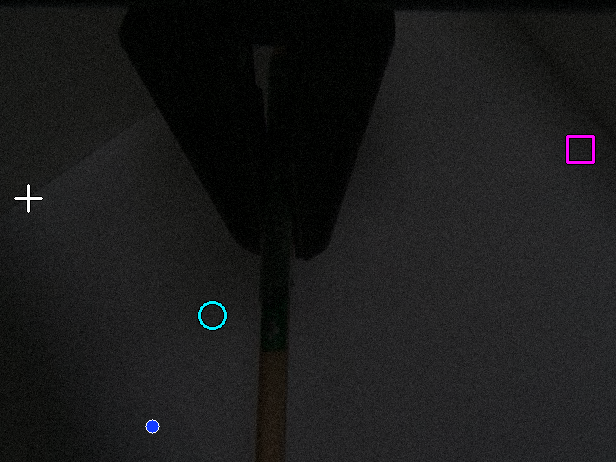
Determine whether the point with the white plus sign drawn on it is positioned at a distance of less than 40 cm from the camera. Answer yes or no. yes
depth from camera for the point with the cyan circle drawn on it ~19.6 cm
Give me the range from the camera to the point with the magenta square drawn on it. ~18.5 cm
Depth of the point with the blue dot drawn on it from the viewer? ~19.5 cm
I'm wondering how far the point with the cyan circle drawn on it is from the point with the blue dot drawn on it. ~5.9 cm
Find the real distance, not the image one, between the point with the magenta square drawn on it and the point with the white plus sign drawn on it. ~26.2 cm
